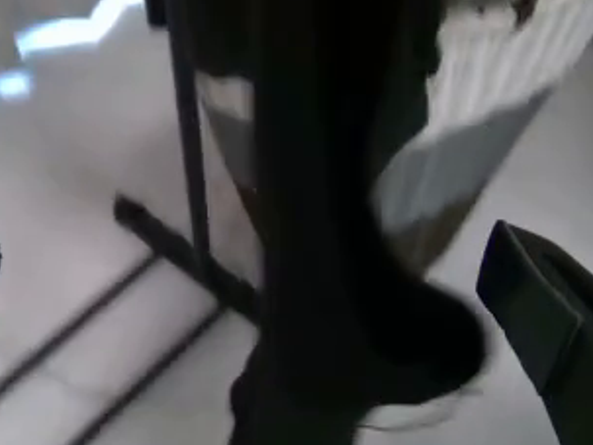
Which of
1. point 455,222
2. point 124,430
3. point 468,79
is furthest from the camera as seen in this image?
point 455,222

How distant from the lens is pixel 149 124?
3.837 feet

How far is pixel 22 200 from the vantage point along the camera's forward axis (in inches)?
40.64

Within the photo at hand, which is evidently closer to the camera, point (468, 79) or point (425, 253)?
point (468, 79)

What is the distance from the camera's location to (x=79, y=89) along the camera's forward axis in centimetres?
122.7

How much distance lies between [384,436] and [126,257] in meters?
0.455

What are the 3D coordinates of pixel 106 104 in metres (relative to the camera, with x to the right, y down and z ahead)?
(-0.366, -0.228, 1.203)

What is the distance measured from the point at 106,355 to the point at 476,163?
542 millimetres

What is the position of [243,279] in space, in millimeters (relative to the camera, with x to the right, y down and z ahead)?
(-79, 82, 926)

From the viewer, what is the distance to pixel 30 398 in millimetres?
803

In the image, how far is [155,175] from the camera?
3.562ft

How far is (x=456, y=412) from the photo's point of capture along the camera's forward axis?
0.849 metres

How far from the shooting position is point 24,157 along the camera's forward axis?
1.099 metres

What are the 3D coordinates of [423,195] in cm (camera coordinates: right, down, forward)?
(14.9, -3.2, 80.9)

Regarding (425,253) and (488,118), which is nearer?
(488,118)

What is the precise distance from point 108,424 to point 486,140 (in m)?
0.581

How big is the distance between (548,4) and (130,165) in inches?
27.22

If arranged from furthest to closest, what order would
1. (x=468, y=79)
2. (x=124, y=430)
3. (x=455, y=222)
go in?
1. (x=455, y=222)
2. (x=124, y=430)
3. (x=468, y=79)

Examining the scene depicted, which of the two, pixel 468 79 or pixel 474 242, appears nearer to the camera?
pixel 468 79

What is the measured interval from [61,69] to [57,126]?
0.174 meters

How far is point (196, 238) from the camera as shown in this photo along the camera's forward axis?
2.836 feet

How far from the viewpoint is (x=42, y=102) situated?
119.5 cm

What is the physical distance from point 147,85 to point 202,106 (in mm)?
523
